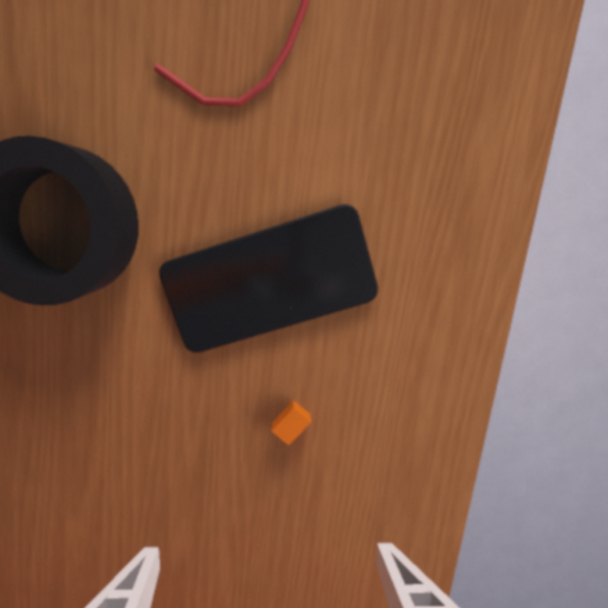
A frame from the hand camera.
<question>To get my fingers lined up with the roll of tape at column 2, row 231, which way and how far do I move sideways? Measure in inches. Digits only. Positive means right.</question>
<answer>-7.6</answer>
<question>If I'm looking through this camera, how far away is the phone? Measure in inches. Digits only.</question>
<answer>15.0</answer>
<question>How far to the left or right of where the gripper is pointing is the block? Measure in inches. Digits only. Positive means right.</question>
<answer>0.8</answer>
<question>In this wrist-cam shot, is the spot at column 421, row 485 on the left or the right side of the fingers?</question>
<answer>right</answer>
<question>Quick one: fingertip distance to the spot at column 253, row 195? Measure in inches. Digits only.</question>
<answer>11.1</answer>
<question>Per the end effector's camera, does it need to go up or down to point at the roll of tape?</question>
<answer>up</answer>
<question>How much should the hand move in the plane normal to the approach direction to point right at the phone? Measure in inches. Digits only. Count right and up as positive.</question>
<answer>(0.2, 2.0)</answer>
